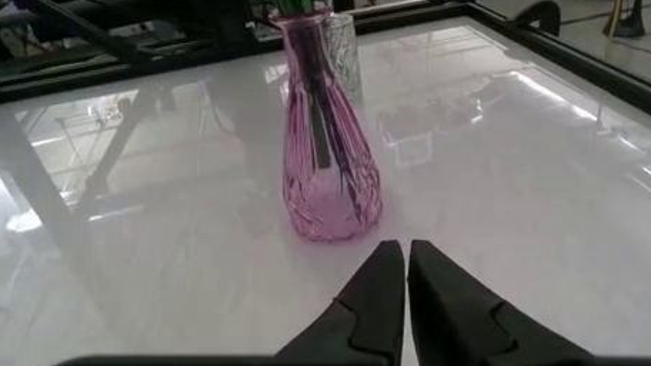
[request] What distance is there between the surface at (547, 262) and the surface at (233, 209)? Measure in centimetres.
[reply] 22.8 cm
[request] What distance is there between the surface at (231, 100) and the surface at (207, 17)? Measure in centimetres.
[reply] 20.4 cm
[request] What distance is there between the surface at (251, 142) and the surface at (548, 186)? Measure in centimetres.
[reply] 27.5 cm
